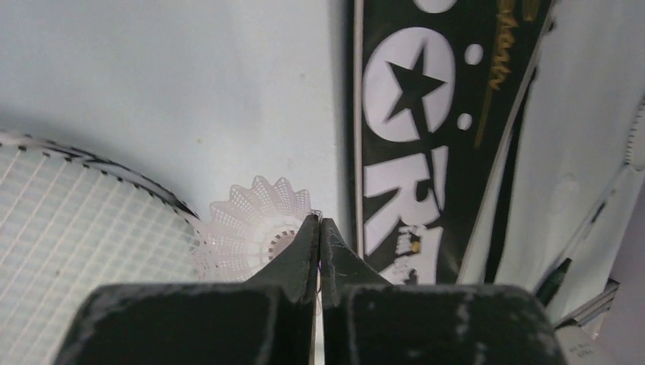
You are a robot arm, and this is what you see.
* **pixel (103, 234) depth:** 19.8 cm
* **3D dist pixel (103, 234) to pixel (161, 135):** 7.0 cm
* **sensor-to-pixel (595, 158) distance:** 52.5 cm
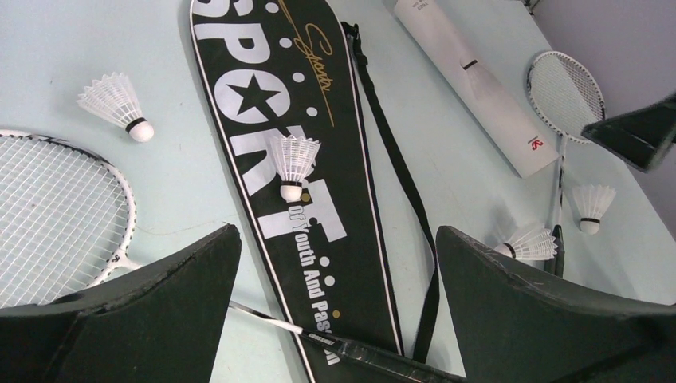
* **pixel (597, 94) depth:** 74.4 cm
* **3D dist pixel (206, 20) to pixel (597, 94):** 80.1 cm
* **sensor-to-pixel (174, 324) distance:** 9.2 cm
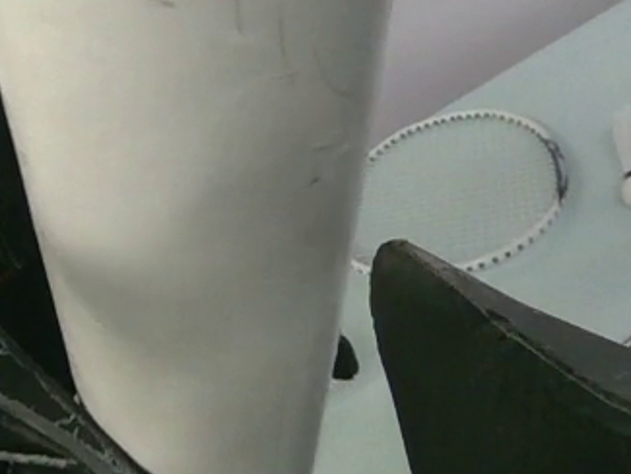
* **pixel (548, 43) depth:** 96.9 cm
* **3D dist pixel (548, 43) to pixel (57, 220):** 90.2 cm
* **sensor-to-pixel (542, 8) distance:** 94.8 cm
